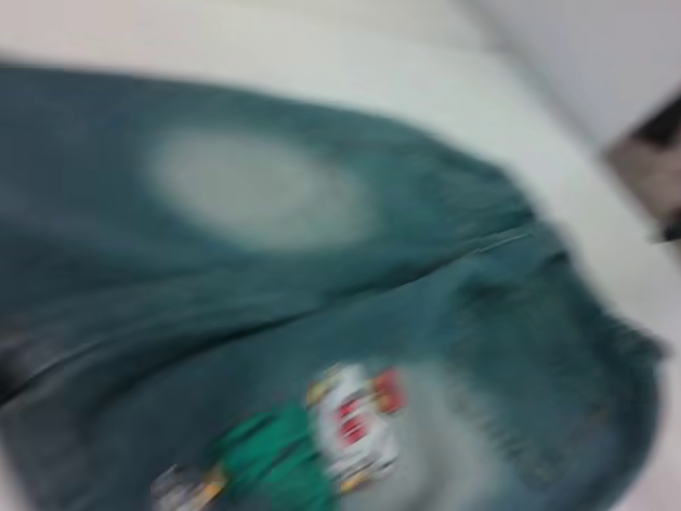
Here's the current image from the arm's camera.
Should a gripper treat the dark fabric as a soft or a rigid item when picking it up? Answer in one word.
Soft
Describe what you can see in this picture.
A blurry view shows a dark blue-green piece of fabric, possibly denim clothing, with folds and two faded pale patches. Near the bottom is a crinkled, shiny-looking item in green, white, red and yellow. The background is mostly pale, with a small dark and brownish area at the right edge.
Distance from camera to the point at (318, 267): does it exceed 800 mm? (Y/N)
N
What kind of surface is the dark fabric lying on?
It is lying on a plain, pale surface that looks white or off-white.
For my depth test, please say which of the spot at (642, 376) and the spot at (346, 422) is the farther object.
The spot at (642, 376)
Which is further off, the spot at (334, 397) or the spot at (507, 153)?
The spot at (507, 153)
